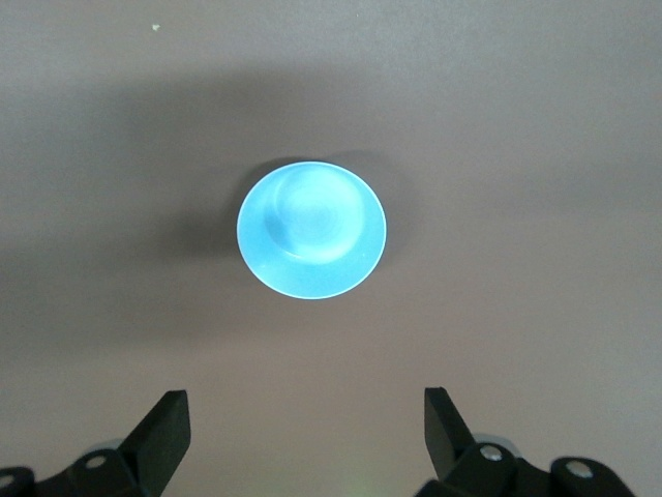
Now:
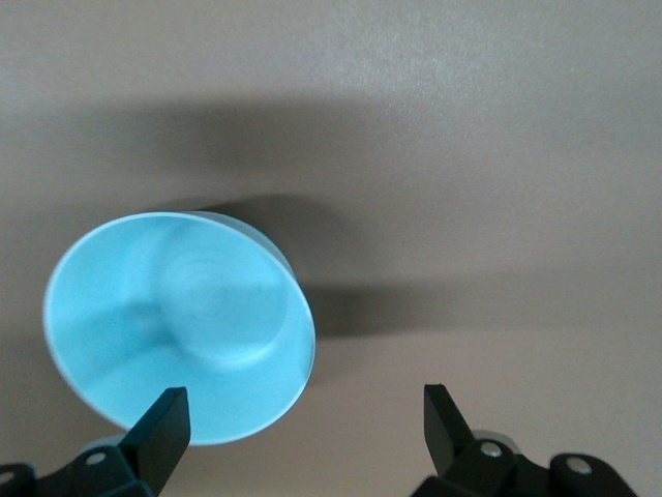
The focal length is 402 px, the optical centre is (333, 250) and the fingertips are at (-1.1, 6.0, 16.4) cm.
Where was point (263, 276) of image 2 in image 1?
[348, 202]
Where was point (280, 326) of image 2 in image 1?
[357, 234]
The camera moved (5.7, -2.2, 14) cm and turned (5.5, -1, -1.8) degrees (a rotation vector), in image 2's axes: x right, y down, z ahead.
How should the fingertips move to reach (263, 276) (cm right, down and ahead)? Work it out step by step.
In image 1: (348, 202)
Lens distortion: small
With the camera's turn undone = (348, 202) rotated by (-5.5, 1, 1.8) degrees = (356, 241)
Shift in x = 356 - 263 = 93 px
Pixels from centre = 356 - 333 = 23 px
Depth = (focal length * move right - pixels from centre * move ahead) / shift = (402 * 5.7 - 23 * 14) / 93 = (2291.4 - 322) / 93 = 1969.4 / 93 = 21.2 cm
Right of the camera = (x - centre x) * depth / focal length = (263 - 333) * 21.2 / 402 = -3.7 cm
Down from the camera = (y - centre y) * depth / focal length = (276 - 250) * 21.2 / 402 = 1.4 cm
Offset = (right, down, depth) - fingertips = (-3.7, 1.4, 21.2) - (-1.1, 6.0, 16.4) = (-2.6, -4.6, 4.8) cm
Between the fingers? no
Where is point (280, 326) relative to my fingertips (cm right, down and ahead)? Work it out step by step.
In image 1: (357, 234)
Lens distortion: small
With the camera's turn undone = (357, 234) rotated by (-5.5, 1, 1.8) degrees = (364, 273)
Shift in x = 364 - 280 = 84 px
Pixels from centre = 364 - 333 = 31 px
Depth = (focal length * move right - pixels from centre * move ahead) / shift = (402 * 5.7 - 31 * 14) / 84 = (2291.4 - 434) / 84 = 1857.4 / 84 = 22.1 cm
Right of the camera = (x - centre x) * depth / focal length = (280 - 333) * 22.1 / 402 = -2.9 cm
Down from the camera = (y - centre y) * depth / focal length = (326 - 250) * 22.1 / 402 = 4.2 cm
Offset = (right, down, depth) - fingertips = (-2.9, 4.2, 22.1) - (-1.1, 6.0, 16.4) = (-1.8, -1.8, 5.7) cm
Between the fingers? no
